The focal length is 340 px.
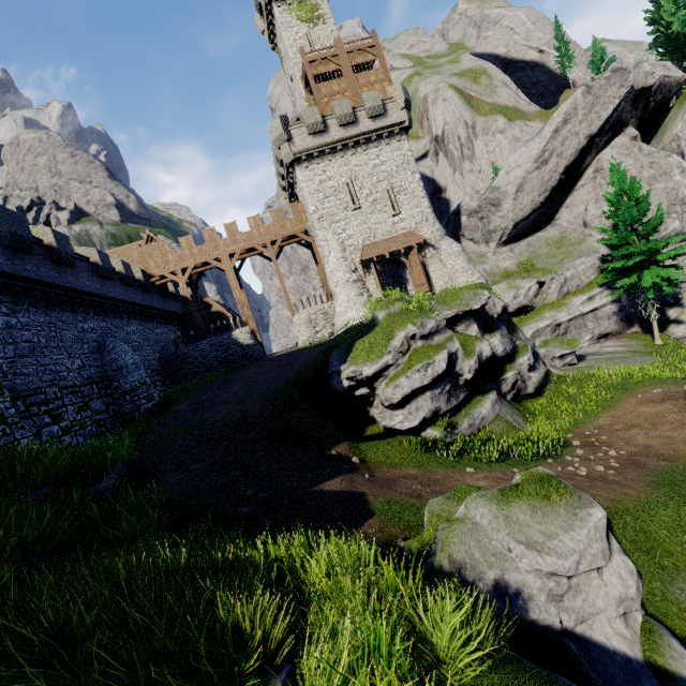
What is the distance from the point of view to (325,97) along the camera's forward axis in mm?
27922

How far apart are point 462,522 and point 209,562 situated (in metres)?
4.40

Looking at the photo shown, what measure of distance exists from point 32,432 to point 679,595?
20.5 m

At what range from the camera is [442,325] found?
16.2 meters

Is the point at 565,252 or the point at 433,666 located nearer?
the point at 433,666

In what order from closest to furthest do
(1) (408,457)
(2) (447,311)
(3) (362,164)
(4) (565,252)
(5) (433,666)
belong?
(5) (433,666) → (1) (408,457) → (2) (447,311) → (3) (362,164) → (4) (565,252)

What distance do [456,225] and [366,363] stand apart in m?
29.7

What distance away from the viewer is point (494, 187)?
32.9 m

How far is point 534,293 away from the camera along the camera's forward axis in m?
29.5

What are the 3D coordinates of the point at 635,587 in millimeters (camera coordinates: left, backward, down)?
(-4883, -5734, 4095)

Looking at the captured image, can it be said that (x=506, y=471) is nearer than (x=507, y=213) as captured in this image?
Yes

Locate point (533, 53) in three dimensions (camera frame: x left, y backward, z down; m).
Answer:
(-32.07, -57.81, -48.87)

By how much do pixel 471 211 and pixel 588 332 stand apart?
53.9ft

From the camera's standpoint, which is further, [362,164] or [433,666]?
[362,164]

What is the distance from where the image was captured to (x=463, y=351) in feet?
51.2

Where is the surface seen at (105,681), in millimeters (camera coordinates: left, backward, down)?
(2162, -3123, 3079)

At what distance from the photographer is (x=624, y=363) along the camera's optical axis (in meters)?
23.1

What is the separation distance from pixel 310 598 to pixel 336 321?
25.2 m

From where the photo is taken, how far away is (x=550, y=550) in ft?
18.3

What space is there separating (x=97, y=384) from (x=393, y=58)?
8456 centimetres

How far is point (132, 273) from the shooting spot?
26.1 metres

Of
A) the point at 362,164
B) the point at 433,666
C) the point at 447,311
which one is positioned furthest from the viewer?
the point at 362,164

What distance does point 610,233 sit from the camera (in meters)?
25.3
